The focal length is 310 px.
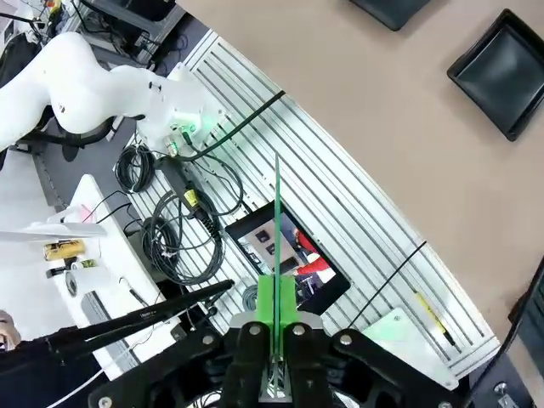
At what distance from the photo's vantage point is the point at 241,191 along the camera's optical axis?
0.701m

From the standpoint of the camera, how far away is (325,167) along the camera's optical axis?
0.611 metres

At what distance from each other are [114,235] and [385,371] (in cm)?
94.6

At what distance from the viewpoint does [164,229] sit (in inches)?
30.79

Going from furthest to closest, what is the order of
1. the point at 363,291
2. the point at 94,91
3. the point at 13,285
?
1. the point at 13,285
2. the point at 363,291
3. the point at 94,91

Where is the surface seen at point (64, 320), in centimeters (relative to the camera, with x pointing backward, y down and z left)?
(-188.4, 84.8, 162.5)

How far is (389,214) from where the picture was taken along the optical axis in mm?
562

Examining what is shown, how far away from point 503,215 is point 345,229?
313 mm

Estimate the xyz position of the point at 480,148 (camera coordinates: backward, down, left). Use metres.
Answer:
(-0.371, -0.095, -0.312)

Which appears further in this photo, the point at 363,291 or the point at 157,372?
the point at 363,291

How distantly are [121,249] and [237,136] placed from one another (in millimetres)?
510

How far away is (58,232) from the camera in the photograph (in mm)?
680

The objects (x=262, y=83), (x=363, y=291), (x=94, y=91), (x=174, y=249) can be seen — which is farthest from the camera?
(x=174, y=249)

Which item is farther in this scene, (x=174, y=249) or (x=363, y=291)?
(x=174, y=249)

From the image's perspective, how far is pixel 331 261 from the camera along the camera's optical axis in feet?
2.017

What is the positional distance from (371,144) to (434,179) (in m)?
0.111

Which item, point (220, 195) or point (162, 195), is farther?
point (162, 195)

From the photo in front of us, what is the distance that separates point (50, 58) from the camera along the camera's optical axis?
38.6cm

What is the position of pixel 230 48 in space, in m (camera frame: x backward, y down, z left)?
(-0.690, -0.415, 0.103)

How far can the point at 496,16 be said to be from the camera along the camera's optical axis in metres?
0.325

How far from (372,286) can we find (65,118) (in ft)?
2.112

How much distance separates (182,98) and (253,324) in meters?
0.669

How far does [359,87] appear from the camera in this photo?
0.444 metres
